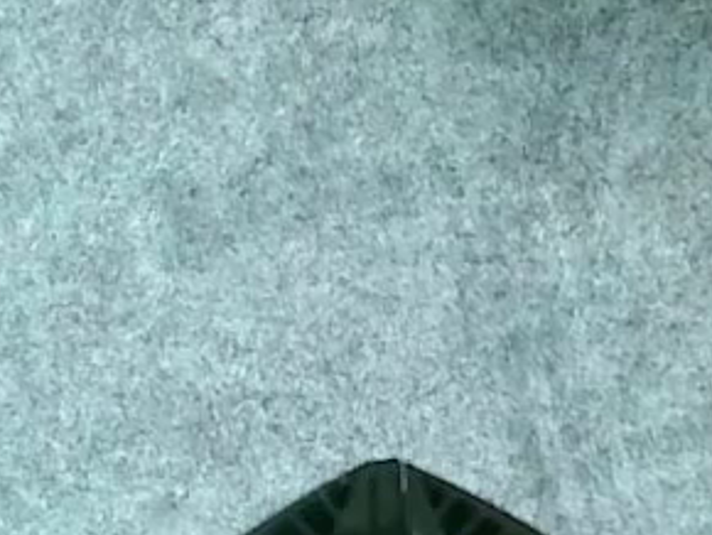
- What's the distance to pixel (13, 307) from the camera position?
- 24.0 cm
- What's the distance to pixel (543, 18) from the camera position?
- 20.1 cm
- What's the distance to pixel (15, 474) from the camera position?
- 25.1 cm
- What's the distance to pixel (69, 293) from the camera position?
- 23.7 cm
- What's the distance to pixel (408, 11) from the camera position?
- 20.6 cm
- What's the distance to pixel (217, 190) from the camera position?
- 22.4 cm
